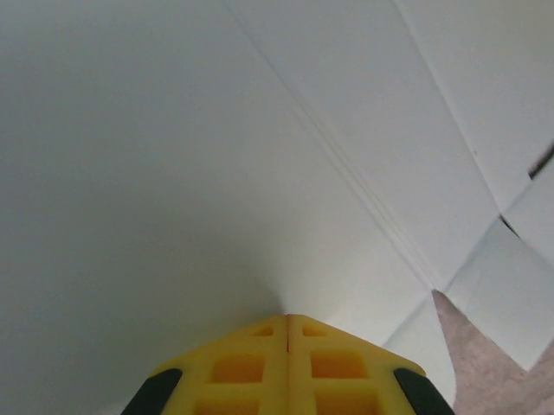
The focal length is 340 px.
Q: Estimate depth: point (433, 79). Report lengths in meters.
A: Looks like 0.101 m.
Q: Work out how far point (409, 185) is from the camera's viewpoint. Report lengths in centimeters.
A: I'd estimate 10.6 cm.
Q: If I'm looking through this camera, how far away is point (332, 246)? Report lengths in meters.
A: It's about 0.100 m away.
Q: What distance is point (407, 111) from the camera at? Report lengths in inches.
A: That's 3.9 in.
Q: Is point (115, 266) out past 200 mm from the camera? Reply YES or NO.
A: NO.
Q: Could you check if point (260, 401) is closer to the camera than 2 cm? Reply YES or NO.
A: NO.
